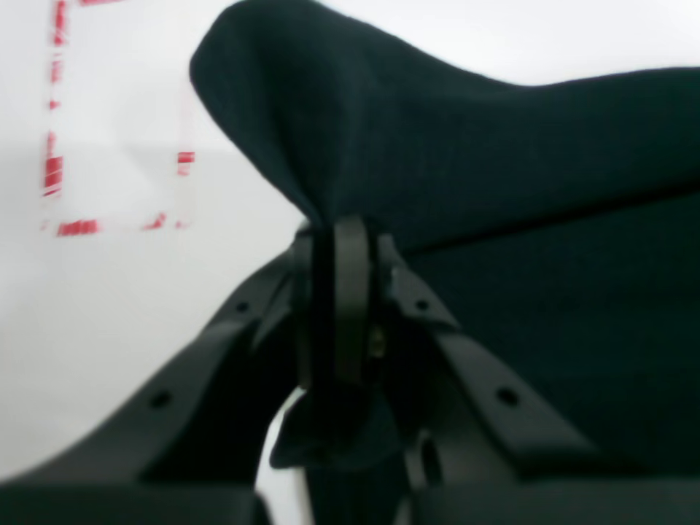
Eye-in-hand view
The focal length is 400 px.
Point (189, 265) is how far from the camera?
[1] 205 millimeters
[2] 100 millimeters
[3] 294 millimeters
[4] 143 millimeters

[1] 205 millimeters

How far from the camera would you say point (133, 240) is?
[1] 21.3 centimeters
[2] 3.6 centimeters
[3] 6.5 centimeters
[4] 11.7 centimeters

[1] 21.3 centimeters

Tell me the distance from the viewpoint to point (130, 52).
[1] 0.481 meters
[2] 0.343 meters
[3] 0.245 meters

[3] 0.245 meters

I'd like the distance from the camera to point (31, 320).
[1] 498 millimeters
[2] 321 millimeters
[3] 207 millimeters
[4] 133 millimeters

[3] 207 millimeters

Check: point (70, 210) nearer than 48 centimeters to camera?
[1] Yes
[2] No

[1] Yes

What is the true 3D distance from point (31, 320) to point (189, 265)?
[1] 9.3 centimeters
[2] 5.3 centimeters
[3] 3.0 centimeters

[1] 9.3 centimeters

